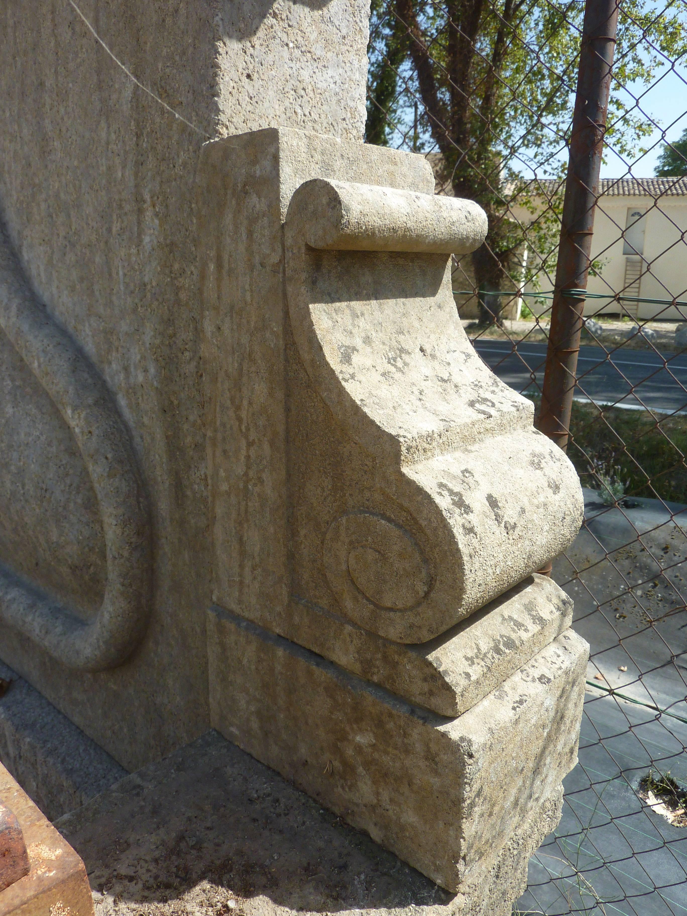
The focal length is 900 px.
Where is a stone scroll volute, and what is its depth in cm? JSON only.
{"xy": [413, 418], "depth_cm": 97.4}
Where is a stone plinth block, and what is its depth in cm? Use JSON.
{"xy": [408, 752], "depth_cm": 99.4}
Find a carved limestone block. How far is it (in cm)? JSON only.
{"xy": [379, 514], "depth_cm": 96.3}
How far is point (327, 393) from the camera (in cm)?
98.3
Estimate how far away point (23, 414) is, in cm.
140.6
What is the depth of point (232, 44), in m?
1.037
